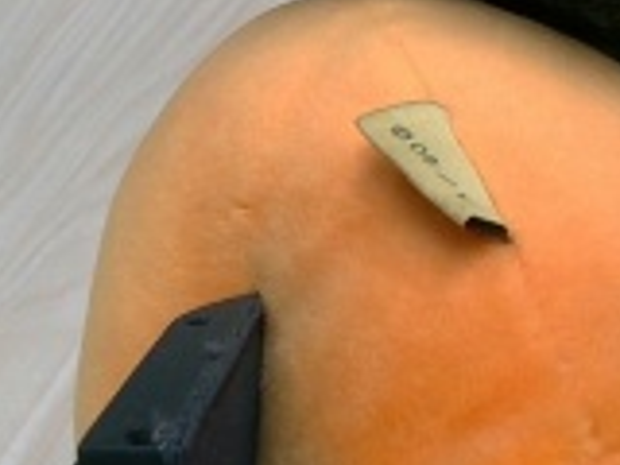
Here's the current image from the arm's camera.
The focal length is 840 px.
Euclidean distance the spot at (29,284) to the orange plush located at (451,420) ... 7.6 inches
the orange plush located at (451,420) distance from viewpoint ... 3.1 inches
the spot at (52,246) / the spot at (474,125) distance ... 7.6 inches
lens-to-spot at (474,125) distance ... 3.6 inches
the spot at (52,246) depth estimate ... 10.3 inches
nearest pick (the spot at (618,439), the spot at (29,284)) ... the spot at (618,439)
